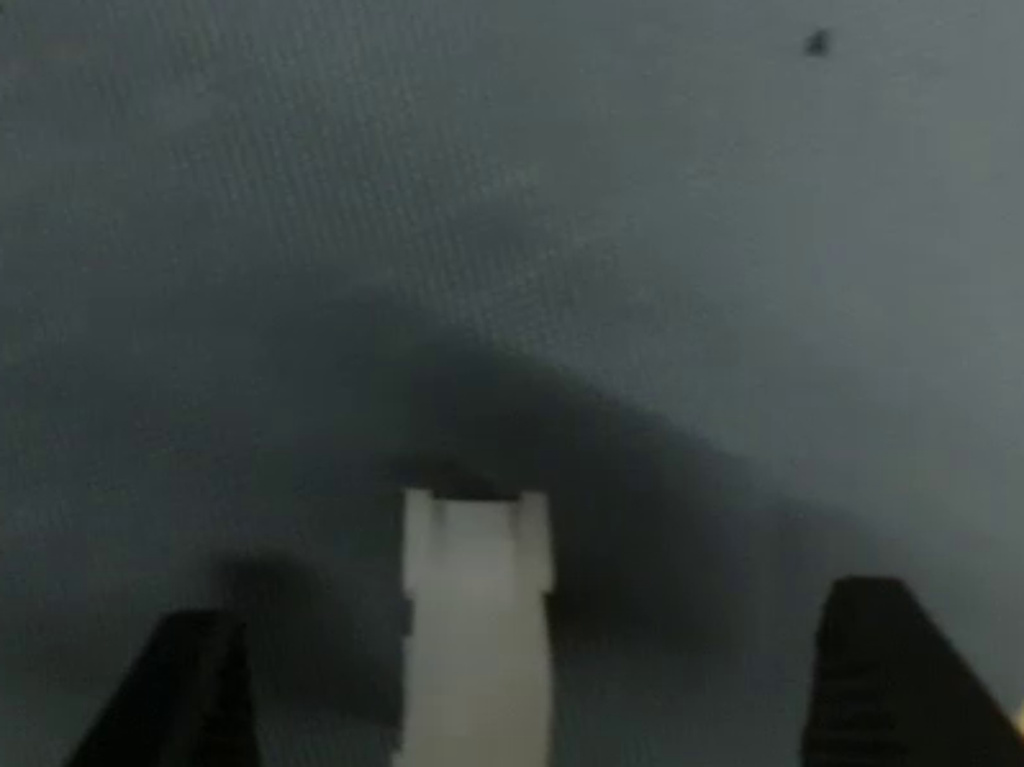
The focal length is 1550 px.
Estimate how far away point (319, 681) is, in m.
0.140
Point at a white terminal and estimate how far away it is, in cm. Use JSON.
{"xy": [470, 765], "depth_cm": 13.0}
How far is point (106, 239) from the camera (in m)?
0.125
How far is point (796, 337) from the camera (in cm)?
12.9
